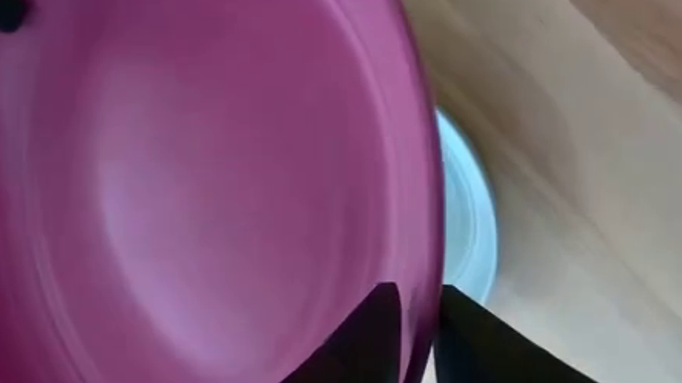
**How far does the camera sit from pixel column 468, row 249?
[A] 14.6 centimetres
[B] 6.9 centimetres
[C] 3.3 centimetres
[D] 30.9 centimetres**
D

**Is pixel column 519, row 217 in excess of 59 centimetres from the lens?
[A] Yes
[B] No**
B

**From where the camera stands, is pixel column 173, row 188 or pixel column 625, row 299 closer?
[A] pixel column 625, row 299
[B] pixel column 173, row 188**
B

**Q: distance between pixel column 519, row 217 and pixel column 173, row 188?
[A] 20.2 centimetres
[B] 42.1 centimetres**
A

